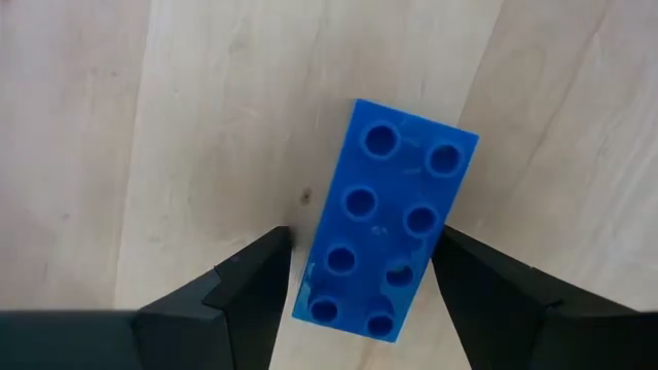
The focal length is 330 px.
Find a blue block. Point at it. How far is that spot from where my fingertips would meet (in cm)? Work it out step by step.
Where the fingertips would meet: at (362, 246), depth ≈ 11.0 cm
Blue block: at (405, 153), depth ≈ 8.0 cm
Ahead = object depth - fingertip depth = 8.0 - 11.0 = -3.0 cm
Right of the fingertips ≈ 0.8 cm
Down from the fingertips ≈ -2.7 cm
Distance = √(ahead² + right² + down²) = √((-3.0)² + 0.8² + (-2.7)²) = 4.1 cm
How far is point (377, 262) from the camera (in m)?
0.087
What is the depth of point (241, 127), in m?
0.099
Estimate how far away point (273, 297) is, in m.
0.085
